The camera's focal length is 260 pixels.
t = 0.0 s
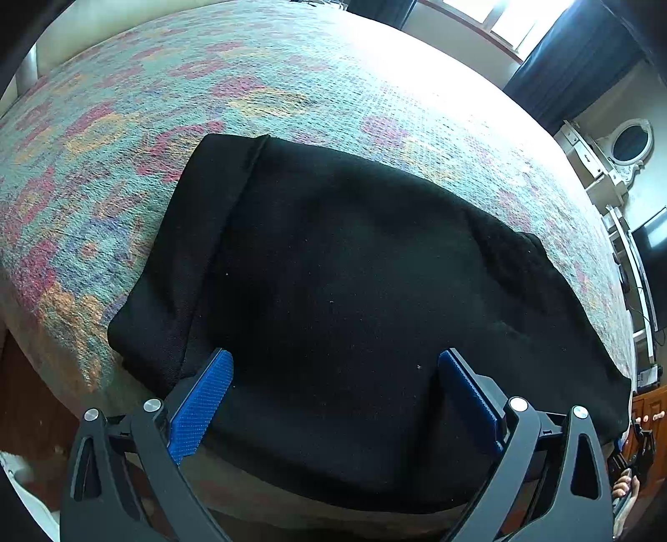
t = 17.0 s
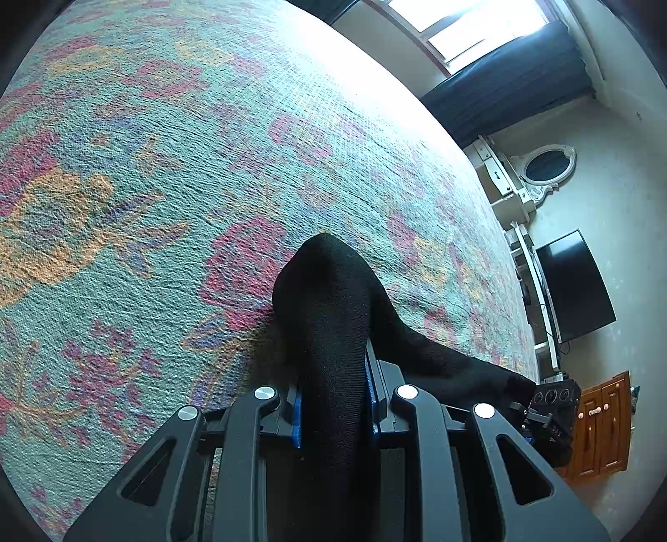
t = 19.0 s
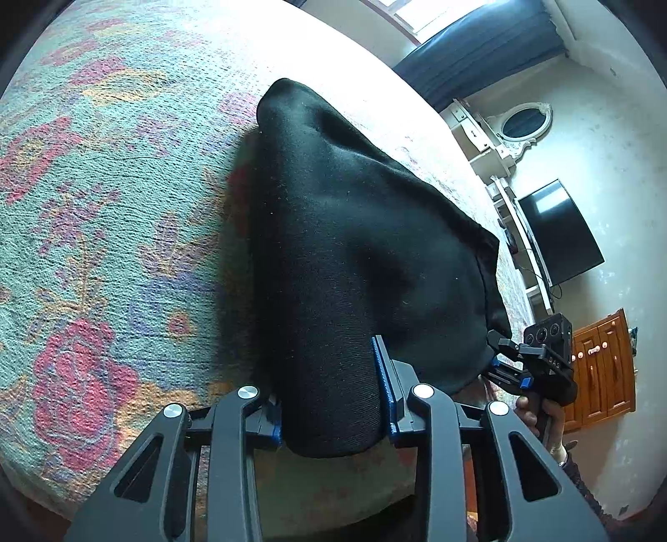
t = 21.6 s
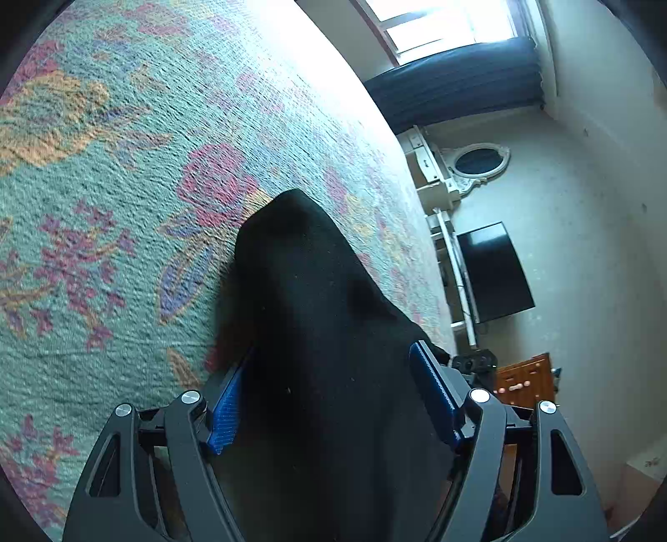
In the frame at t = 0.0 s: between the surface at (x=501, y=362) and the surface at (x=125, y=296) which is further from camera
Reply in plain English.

The surface at (x=501, y=362).

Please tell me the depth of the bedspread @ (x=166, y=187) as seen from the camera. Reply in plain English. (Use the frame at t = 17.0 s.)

Around 10.4 centimetres.

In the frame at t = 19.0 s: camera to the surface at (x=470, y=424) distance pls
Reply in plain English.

6.3 centimetres.

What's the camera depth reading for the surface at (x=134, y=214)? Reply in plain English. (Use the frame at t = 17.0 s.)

The depth is 8.8 centimetres.

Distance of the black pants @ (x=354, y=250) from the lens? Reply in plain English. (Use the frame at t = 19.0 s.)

About 15.1 centimetres.

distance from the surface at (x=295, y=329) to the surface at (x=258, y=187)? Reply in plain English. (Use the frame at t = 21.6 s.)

It comes to 10.7 centimetres.

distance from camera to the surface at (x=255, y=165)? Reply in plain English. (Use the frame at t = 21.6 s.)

Maybe 16.4 centimetres.

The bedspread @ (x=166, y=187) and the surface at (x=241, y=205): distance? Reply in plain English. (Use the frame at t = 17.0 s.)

Best guess: 4.6 centimetres.

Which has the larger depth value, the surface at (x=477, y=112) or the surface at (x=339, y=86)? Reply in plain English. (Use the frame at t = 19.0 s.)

The surface at (x=477, y=112) sits farther back.

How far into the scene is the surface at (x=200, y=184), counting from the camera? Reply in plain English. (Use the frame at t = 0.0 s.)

12.3 centimetres, roughly.

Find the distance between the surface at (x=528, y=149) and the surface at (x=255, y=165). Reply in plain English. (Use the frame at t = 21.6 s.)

Close to 336.8 centimetres.

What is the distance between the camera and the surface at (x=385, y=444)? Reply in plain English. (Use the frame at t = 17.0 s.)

6.7 centimetres.

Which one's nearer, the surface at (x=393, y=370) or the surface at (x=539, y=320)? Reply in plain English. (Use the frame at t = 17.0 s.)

The surface at (x=393, y=370), by the look of it.

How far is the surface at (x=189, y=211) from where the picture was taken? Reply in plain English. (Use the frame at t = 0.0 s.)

It's about 11.9 centimetres away.

